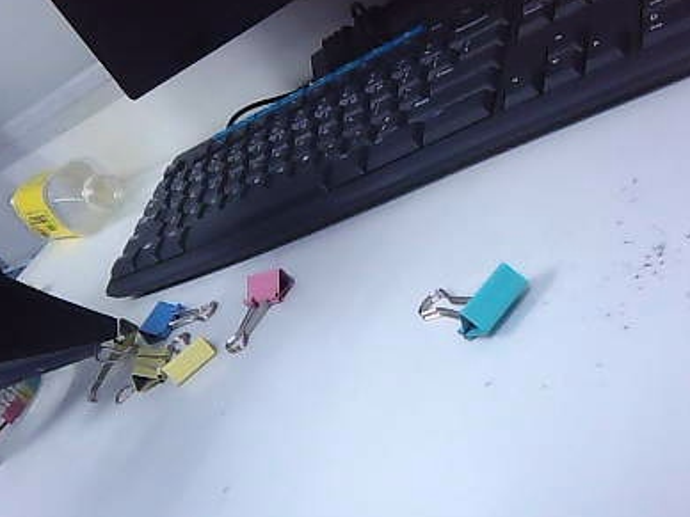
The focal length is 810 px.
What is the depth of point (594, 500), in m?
0.210
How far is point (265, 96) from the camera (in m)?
0.695
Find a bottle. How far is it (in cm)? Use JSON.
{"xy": [70, 201], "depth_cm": 71.5}
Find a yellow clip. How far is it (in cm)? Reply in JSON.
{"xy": [196, 354], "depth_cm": 40.7}
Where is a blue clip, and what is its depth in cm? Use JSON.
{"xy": [486, 310], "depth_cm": 28.0}
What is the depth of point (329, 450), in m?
0.291
